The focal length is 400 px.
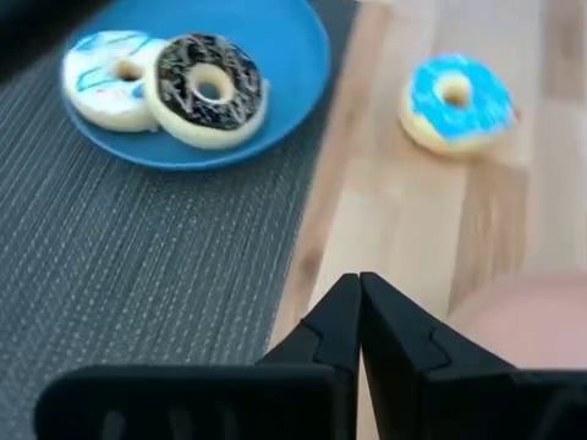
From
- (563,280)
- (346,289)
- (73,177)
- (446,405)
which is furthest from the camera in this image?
(73,177)

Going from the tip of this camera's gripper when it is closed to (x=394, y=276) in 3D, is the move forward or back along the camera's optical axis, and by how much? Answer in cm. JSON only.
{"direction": "forward", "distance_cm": 15.0}

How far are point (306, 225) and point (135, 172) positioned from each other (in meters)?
0.133

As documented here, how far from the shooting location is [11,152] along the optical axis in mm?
313

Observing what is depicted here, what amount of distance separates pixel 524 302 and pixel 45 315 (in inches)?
11.83

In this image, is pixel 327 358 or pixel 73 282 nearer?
pixel 327 358

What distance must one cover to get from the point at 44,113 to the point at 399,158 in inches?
11.02

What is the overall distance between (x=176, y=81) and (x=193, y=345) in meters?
0.167

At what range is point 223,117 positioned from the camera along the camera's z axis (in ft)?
0.871

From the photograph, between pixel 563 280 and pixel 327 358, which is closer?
pixel 327 358

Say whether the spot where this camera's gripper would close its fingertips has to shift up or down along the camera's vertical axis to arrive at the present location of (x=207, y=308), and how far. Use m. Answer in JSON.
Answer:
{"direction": "down", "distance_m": 0.036}

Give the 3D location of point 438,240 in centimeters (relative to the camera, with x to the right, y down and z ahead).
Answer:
(10.0, 1.4, 26.7)

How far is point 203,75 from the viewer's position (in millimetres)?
273

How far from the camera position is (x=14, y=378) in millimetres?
246

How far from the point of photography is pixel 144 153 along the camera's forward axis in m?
0.290

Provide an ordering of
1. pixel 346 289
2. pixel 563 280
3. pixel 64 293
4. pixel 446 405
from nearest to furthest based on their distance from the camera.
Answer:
1. pixel 446 405
2. pixel 346 289
3. pixel 563 280
4. pixel 64 293

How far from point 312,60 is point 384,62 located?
6.8cm

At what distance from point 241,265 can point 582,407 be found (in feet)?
0.792

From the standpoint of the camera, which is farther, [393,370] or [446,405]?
[393,370]

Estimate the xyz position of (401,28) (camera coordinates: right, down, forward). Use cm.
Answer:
(9.8, -17.3, 35.1)

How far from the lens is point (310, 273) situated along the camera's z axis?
262mm

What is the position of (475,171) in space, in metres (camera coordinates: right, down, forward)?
(0.137, -0.036, 0.287)

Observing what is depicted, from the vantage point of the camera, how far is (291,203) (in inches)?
11.18

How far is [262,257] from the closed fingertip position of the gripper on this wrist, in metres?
0.165

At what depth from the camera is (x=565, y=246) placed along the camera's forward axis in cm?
26.0

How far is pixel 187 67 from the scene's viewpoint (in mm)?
266

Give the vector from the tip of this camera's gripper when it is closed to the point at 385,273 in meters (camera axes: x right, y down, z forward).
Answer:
(0.042, 0.015, 0.151)
